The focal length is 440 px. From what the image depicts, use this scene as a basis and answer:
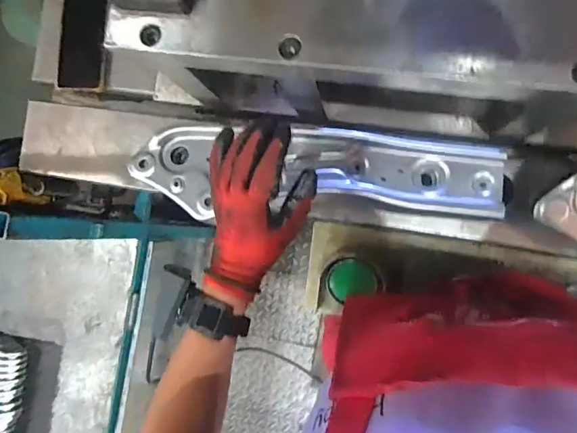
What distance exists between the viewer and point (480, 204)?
48.8cm

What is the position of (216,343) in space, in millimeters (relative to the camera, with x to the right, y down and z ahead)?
(-70, 123, 429)

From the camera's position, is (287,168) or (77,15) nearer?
(287,168)

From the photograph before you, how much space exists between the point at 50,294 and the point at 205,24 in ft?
2.81

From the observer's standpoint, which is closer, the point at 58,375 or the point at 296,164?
the point at 296,164

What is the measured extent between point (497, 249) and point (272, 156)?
0.35 meters

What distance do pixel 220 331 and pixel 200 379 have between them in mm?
47

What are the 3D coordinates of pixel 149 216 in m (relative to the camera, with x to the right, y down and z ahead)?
(-0.329, -0.001, 1.046)

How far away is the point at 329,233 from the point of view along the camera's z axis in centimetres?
64.4

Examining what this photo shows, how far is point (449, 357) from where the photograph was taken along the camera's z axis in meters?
0.26

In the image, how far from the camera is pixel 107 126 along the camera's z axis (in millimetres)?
661

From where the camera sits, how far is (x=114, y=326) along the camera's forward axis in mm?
1024

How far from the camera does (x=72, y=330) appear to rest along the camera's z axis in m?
1.02

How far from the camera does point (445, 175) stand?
51.4 cm

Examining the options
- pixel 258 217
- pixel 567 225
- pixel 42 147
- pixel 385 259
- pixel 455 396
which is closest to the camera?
pixel 455 396

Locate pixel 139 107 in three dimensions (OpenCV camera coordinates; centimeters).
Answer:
(-23.8, -17.3, 70.5)

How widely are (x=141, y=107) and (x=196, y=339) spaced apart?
0.43 meters

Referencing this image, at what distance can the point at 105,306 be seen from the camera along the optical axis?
1027 millimetres

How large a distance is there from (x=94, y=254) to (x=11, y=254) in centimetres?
20.1

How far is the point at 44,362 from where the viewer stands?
1070 mm

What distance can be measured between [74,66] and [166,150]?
0.900ft

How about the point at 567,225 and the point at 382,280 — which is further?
the point at 382,280

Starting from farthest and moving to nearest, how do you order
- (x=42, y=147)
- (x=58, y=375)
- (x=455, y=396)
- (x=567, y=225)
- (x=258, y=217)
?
1. (x=58, y=375)
2. (x=42, y=147)
3. (x=567, y=225)
4. (x=258, y=217)
5. (x=455, y=396)
